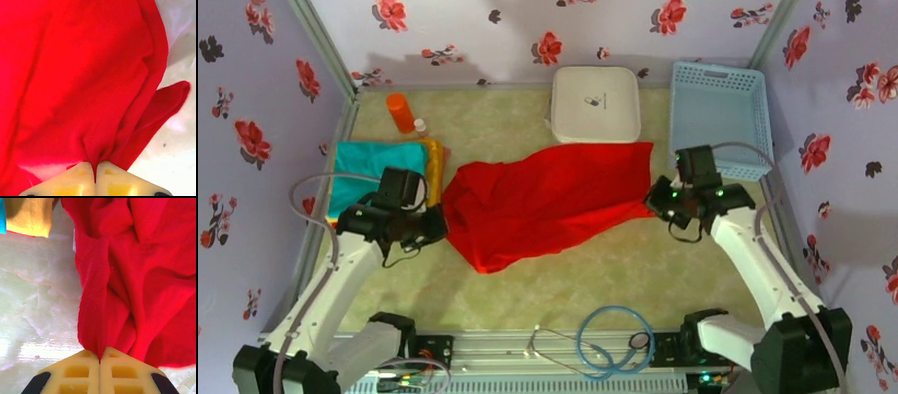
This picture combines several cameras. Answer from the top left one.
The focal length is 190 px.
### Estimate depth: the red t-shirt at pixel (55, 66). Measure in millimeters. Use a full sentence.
The distance between the lens and the red t-shirt at pixel (55, 66) is 248 millimeters.

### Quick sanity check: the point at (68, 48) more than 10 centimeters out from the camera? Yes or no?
yes

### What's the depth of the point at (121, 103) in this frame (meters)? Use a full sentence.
Along the camera's viewing axis, the point at (121, 103) is 0.198 meters out.

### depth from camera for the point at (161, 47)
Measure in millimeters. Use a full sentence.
The distance from the camera to the point at (161, 47) is 198 millimeters.

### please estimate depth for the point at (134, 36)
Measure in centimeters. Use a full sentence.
The camera sees the point at (134, 36) at a depth of 20.6 centimeters.

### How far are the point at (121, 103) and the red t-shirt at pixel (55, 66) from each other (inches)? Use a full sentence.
The 3D distance between the point at (121, 103) and the red t-shirt at pixel (55, 66) comes to 4.1 inches.

